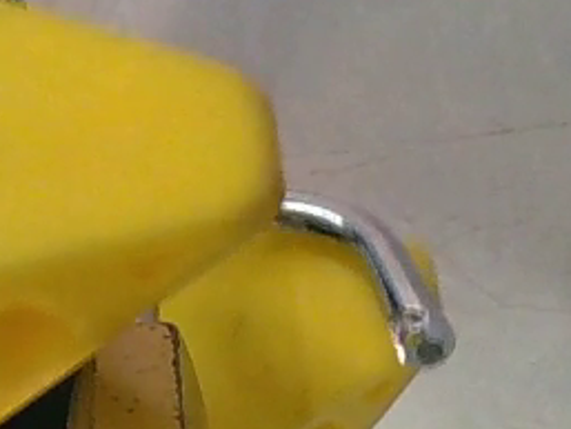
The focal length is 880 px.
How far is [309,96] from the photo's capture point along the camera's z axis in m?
0.33

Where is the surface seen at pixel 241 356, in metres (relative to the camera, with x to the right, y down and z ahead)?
(-0.007, 0.021, 0.130)

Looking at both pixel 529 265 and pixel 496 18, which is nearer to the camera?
pixel 529 265

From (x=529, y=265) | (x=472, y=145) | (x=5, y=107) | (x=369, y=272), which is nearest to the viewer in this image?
(x=5, y=107)

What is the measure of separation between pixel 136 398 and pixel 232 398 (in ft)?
0.17

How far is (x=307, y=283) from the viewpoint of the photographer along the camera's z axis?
0.13 meters

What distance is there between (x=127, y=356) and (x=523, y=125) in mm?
199

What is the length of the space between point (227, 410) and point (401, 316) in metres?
0.03

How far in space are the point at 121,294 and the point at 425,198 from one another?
8.49 inches

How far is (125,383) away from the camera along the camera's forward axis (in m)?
0.08

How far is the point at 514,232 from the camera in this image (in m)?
0.26

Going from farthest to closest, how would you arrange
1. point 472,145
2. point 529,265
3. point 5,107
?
point 472,145, point 529,265, point 5,107

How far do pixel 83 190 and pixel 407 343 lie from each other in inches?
2.54

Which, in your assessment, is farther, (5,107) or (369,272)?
(369,272)

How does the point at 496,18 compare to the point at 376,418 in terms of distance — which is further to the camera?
the point at 496,18

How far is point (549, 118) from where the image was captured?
0.843 ft

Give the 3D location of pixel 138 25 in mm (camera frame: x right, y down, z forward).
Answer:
(-74, -94, 438)

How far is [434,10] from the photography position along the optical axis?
0.30 m

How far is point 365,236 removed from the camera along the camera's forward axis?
0.13m

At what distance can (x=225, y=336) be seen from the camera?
0.13m

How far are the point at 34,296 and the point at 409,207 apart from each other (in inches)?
8.90

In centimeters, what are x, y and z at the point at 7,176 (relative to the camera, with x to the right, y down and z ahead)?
(-2.2, -0.3, 6.7)

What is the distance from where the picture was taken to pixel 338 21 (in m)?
0.33
